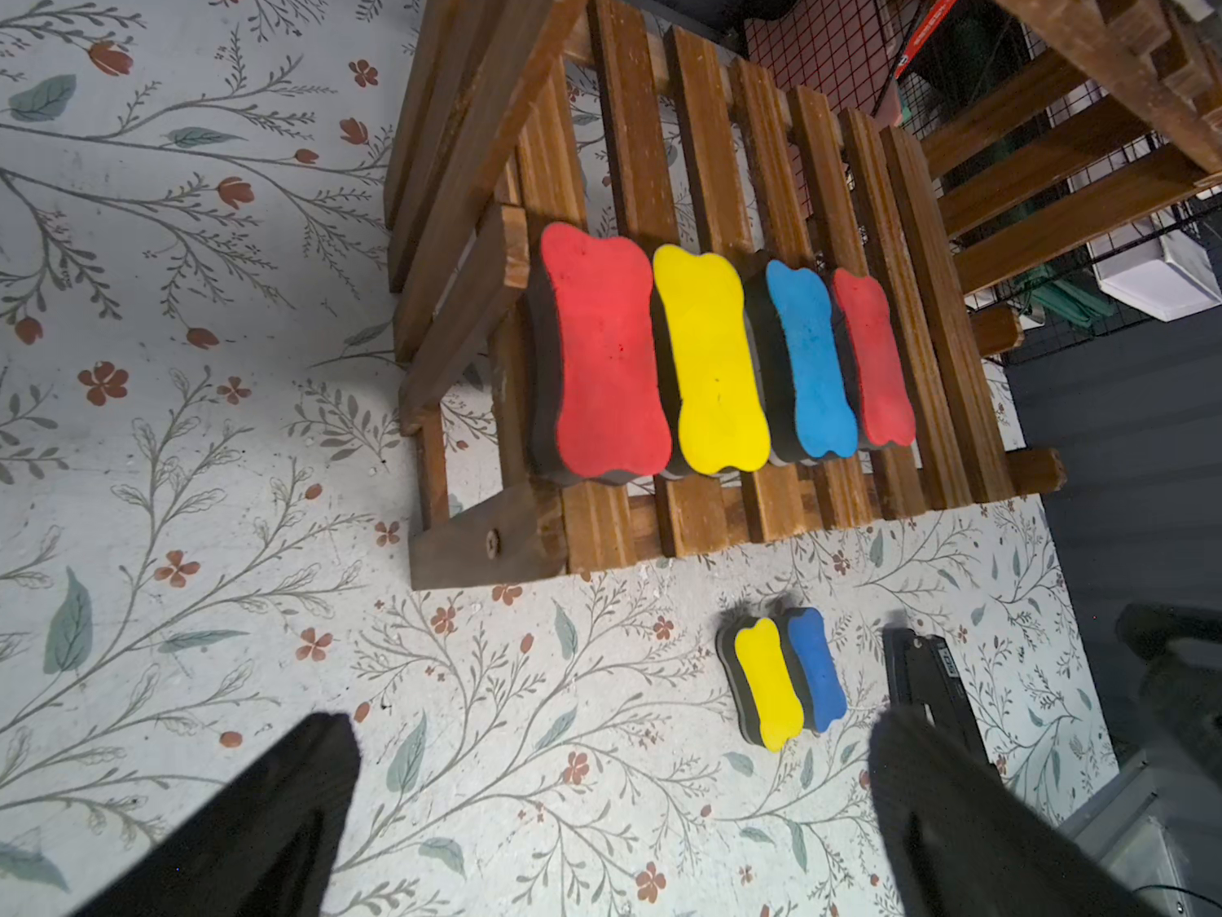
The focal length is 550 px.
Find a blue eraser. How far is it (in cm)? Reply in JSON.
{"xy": [813, 674], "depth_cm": 35.6}
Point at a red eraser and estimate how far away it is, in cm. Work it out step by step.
Position in the image: (884, 405)
Edge pixels: (851, 274), (891, 443)
Span in the image = sqrt((891 - 851)^2 + (443 - 274)^2) = 174 px
Real span ≈ 6.4 cm
Distance from the camera = focal length * real span / span in the image = 550 * 6.4 / 174 = 20.2 cm
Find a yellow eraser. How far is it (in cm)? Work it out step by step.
Position in the image: (721, 433)
Edge pixels: (697, 255), (727, 466)
Span in the image = sqrt((727 - 697)^2 + (466 - 255)^2) = 213 px
Real span ≈ 6.6 cm
Distance from the camera = focal length * real span / span in the image = 550 * 6.6 / 213 = 17.0 cm
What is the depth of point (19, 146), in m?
0.232
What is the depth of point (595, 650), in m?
0.308
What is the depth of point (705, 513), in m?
0.184
